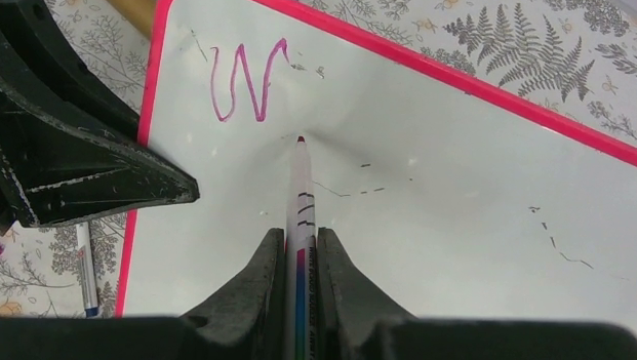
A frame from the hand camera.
Next, the distance between the surface at (244, 170) and the thin white marker seen at (300, 190). Measure in centimeters. Number only.
6.9
Let me know the depth of the thin white marker seen at (300, 190). Measure in centimeters. Number only.
16.1
Depth reading at the surface at (9, 89)? Measure in centimeters. Number only.
18.0
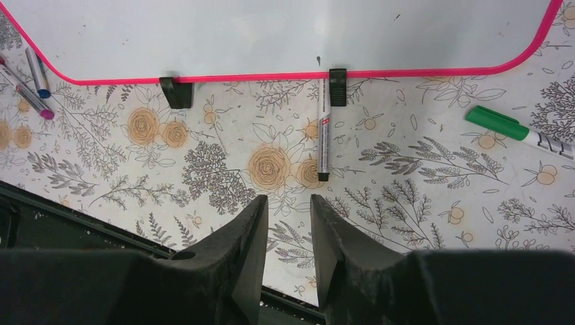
Next, the distance between the black marker seen at (325, 135) and the green-capped marker seen at (502, 123). Measure in centimeters. Number only.
13.2
Let me know the depth of the black marker seen at (325, 135). Measure in centimeters. Number only.
24.8
Depth reading at the green-capped marker seen at (502, 123)? Measure in centimeters. Number only.
21.4
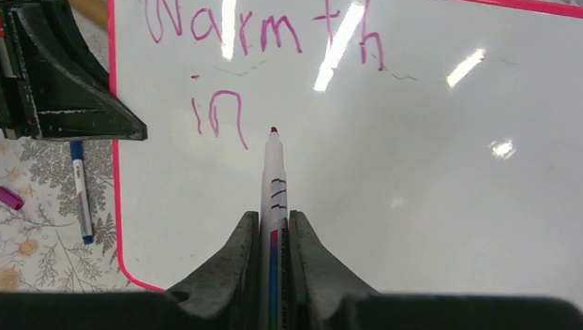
Next, the distance between the white marker seen at (273, 185) and the surface at (555, 163). Measure in centimeters. Number only.
20.1
Let me know the depth of the surface at (68, 262). Measure in centimeters. Number only.
42.0
Depth reading at the white marker seen at (273, 185)? Measure in centimeters. Number only.
15.0
